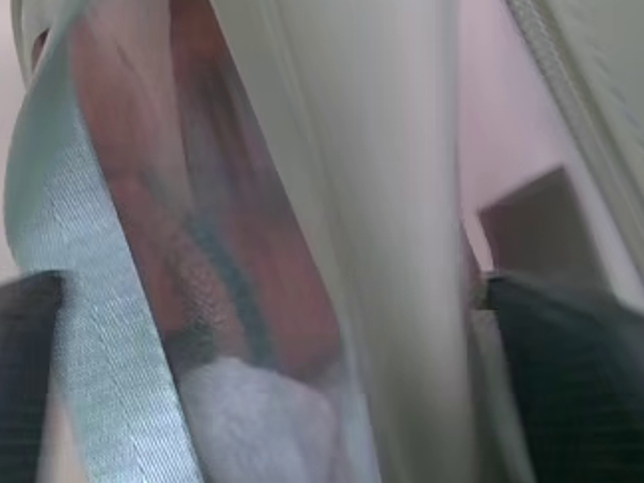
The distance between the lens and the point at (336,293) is 8.5 cm.
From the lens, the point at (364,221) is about 8.1 cm away.
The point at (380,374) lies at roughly 8.2 cm from the camera.
